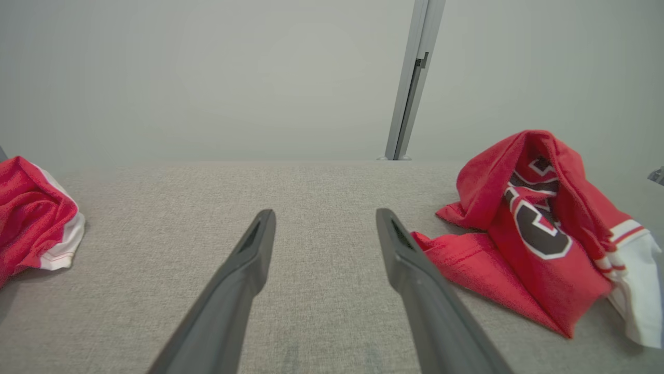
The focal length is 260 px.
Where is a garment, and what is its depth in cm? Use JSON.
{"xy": [561, 251], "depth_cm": 16.7}
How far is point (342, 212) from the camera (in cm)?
27.1
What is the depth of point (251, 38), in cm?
50.3
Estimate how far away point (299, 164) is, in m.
0.379
